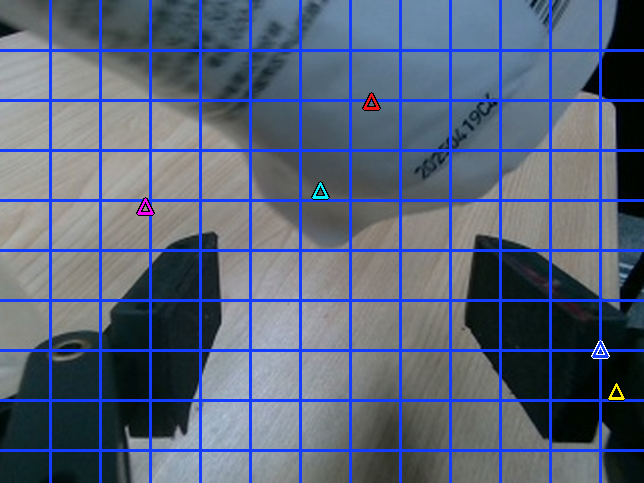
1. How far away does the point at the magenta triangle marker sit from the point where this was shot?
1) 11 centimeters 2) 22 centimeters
2)
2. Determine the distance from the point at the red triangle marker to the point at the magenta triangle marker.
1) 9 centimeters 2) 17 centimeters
2)
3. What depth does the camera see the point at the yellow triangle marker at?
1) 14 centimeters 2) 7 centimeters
2)
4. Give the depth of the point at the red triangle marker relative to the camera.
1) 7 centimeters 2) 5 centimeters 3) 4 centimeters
1)
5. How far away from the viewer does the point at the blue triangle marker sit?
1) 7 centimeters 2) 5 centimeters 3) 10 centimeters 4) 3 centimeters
1)
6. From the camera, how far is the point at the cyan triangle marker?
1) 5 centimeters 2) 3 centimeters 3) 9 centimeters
3)
